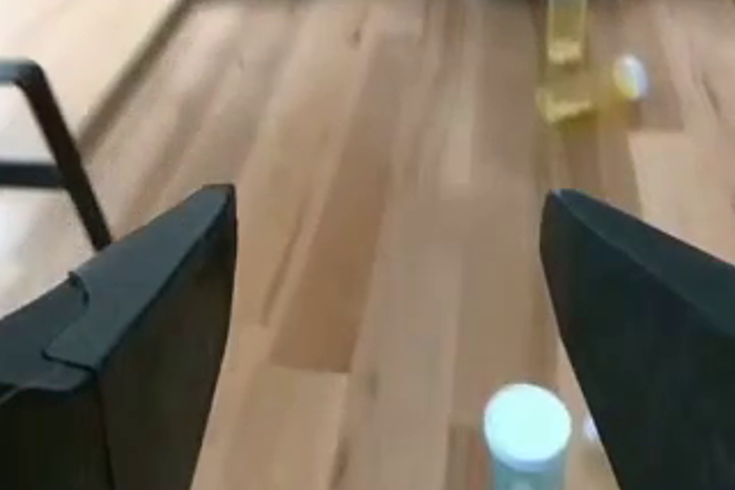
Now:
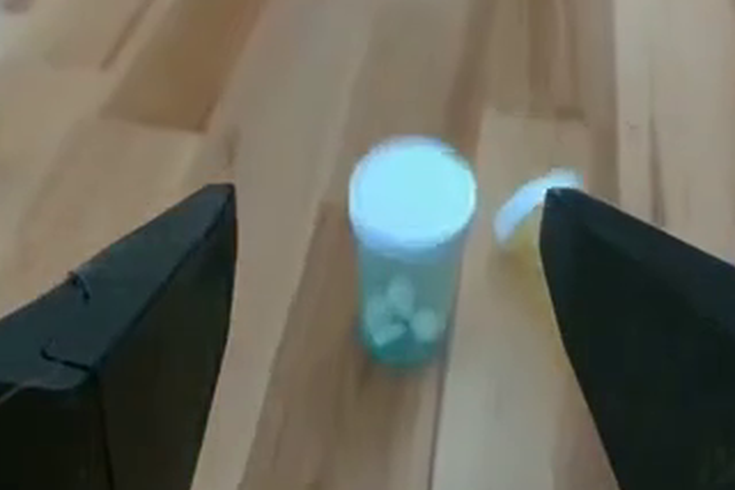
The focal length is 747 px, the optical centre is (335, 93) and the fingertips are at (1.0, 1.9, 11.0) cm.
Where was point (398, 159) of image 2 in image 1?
[516, 404]
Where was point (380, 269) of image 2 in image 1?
[507, 476]
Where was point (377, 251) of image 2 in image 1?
[505, 462]
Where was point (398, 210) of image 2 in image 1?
[520, 435]
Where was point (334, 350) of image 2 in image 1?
out of view
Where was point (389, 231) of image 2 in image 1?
[513, 447]
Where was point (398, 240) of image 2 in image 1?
[520, 454]
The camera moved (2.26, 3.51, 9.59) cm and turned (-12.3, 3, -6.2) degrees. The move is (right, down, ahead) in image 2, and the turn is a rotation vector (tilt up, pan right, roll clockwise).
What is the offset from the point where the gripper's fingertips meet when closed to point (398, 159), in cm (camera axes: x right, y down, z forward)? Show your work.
In image 1: (516, 404)
Lens distortion: small
Corrected for the turn = (516, 404) rotated by (12.3, -3, 6.2) degrees = (441, 241)
Parallax in y = 241 - 159 = 82 px
Pixels from centre = 241 - 93 = 148 px
Depth = (focal length * move down - pixels from centre * move ahead) / parallax = (747 * 3.51 - 148 * 9.59) / 82 = (2621.97 - 1419.32) / 82 = 1202.65 / 82 = 14.7 cm
Right of the camera = (x - centre x) * depth / focal length = (398 - 335) * 14.7 / 747 = 1.2 cm
Down from the camera = (y - centre y) * depth / focal length = (159 - 93) * 14.7 / 747 = 1.3 cm
Offset = (right, down, depth) - fingertips = (1.2, 1.3, 14.7) - (1.0, 1.9, 11.0) = (0.2, -0.6, 3.7) cm
Would the fingertips close on that exact spot? no
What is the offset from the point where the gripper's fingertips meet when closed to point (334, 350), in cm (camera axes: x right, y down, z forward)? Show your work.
In image 1: out of view, so can't triangulate
Estimated depth: about 18.9 cm
Right of the camera = (x - centre x) * depth / focal length = (334 - 335) * 18.9 / 747 = 0.0 cm
Down from the camera = (y - centre y) * depth / focal length = (350 - 93) * 18.9 / 747 = 6.5 cm
Offset = (right, down, depth) - fingertips = (0.0, 6.5, 18.9) - (1.0, 1.9, 11.0) = (-1.0, 4.6, 7.9) cm
Would the fingertips close on that exact spot? no
